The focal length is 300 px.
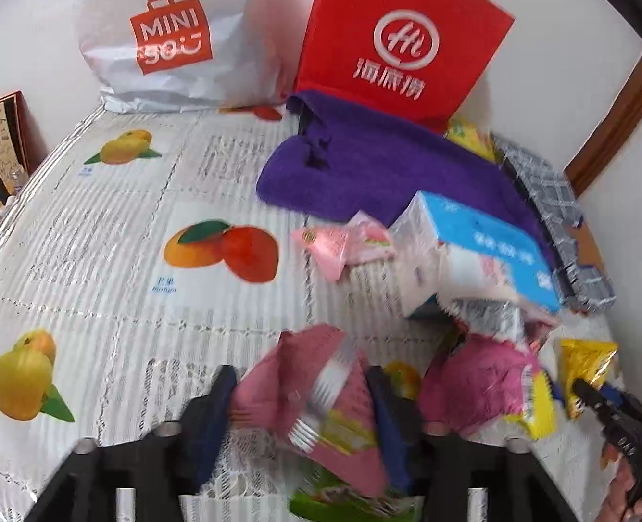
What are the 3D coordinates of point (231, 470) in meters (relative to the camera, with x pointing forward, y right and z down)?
(0.117, -0.044, 0.105)

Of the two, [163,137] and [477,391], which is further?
[163,137]

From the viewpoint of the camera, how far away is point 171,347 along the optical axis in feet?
0.497

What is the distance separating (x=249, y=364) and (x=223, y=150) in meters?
0.216

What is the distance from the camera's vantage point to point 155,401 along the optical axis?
0.129 metres

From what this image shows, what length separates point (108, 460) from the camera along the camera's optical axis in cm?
5.1

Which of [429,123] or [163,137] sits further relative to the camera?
[429,123]

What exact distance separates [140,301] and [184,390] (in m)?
0.065

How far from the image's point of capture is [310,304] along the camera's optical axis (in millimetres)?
197

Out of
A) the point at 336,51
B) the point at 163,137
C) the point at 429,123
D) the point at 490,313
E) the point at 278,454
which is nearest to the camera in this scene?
the point at 278,454

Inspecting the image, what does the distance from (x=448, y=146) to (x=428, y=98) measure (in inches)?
3.24

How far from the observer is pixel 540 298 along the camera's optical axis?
0.198m

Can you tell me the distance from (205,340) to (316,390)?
0.306 feet

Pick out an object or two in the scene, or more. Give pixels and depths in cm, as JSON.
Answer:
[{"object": "blurred pink packet", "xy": [306, 395], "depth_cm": 9.5}]

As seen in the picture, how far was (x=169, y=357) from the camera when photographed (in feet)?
0.483

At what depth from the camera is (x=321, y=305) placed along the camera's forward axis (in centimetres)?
19.9

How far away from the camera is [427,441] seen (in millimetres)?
65

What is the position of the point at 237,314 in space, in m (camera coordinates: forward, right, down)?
(0.177, -0.052, 0.033)
